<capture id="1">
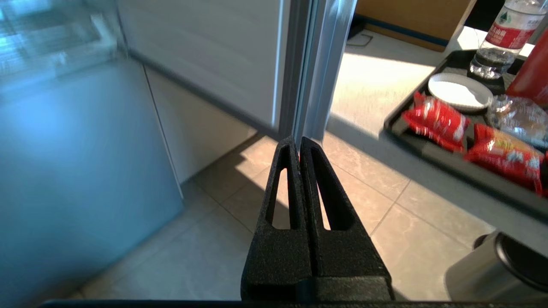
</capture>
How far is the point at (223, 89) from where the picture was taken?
49.0 cm.
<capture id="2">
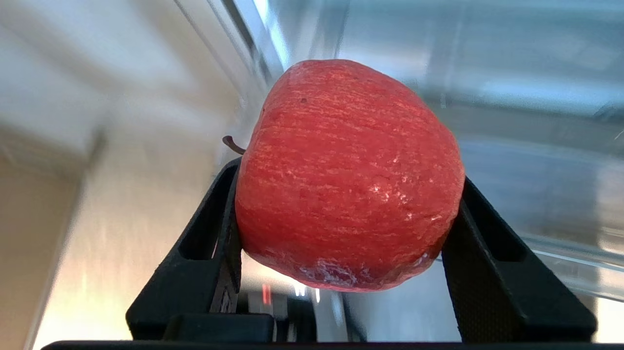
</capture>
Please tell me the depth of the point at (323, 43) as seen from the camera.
46.7 cm.
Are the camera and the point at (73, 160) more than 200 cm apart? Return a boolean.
False
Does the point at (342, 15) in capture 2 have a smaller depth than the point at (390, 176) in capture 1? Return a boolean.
True
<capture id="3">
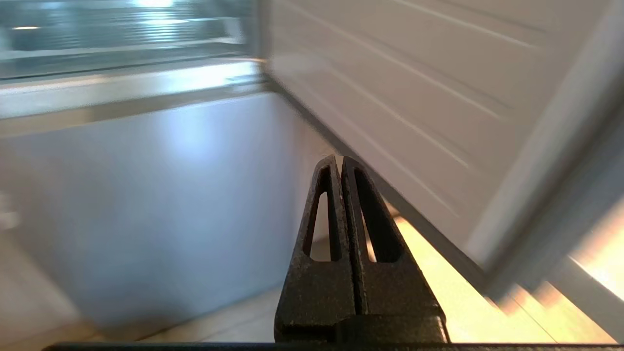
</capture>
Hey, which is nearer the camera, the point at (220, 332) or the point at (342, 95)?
The point at (342, 95).
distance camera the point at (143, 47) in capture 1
58.9 cm.
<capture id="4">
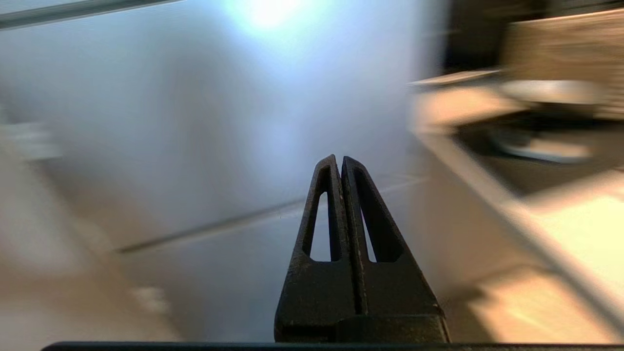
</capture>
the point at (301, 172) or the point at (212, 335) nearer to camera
The point at (301, 172).
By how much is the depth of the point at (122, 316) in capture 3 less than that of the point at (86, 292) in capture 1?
15.4 cm.
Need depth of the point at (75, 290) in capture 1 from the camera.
99.9 cm.
